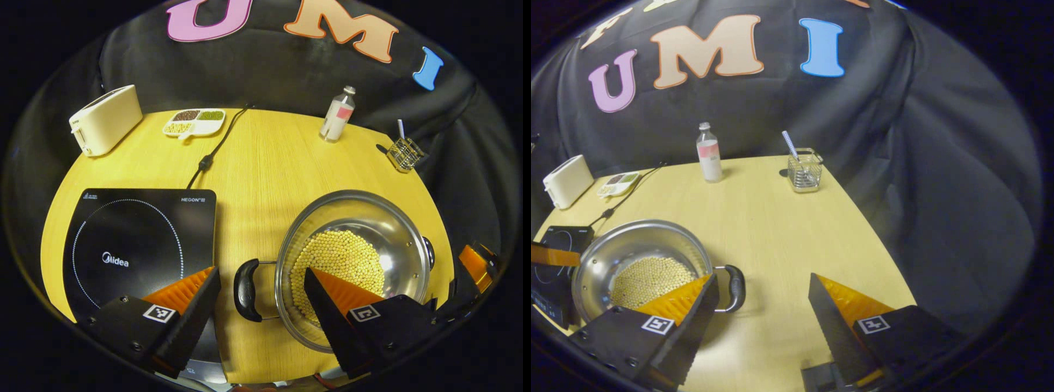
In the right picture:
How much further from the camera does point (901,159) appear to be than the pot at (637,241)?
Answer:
Approx. 489mm
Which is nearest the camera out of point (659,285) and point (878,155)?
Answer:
Point (659,285)
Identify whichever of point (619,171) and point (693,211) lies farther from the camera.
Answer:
Point (619,171)
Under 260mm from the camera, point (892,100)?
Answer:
Nope
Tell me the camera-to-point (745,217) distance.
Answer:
Approx. 394mm
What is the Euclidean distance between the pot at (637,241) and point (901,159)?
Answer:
Approx. 951mm
